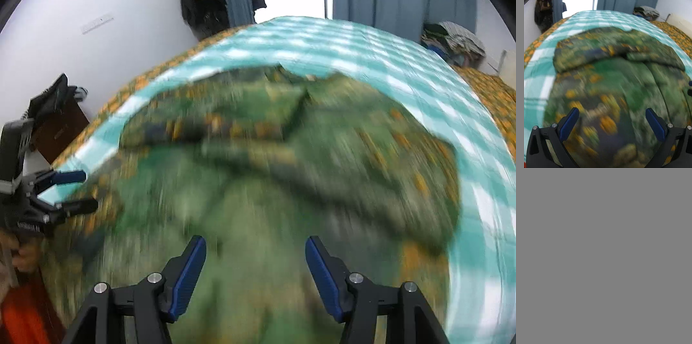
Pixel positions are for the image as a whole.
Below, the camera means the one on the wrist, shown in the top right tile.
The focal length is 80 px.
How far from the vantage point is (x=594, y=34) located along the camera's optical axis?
293mm

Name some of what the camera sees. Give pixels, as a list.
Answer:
- orange-flowered cover (690, 42)

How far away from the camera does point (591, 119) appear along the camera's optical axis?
0.414 feet

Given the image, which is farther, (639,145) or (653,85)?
(653,85)

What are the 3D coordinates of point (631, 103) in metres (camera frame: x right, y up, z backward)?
(0.047, -0.039, -0.150)

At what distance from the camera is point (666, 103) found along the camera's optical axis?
0.488 feet

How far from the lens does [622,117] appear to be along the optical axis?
0.434 feet

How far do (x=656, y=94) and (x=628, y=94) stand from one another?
0.072 meters

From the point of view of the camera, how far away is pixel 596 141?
0.339 feet

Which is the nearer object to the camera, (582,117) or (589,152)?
(589,152)

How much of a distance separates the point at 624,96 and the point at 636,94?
2.9 centimetres

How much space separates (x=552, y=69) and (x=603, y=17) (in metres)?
0.743

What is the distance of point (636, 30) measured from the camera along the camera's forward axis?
1.221 ft

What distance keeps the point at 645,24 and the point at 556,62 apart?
3.160 feet

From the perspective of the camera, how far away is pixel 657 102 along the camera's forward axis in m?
0.151

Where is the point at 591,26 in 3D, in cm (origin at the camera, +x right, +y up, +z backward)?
(-11.0, 36.3, -40.5)

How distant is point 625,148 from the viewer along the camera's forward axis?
0.320 ft

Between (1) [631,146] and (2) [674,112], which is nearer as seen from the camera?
(1) [631,146]
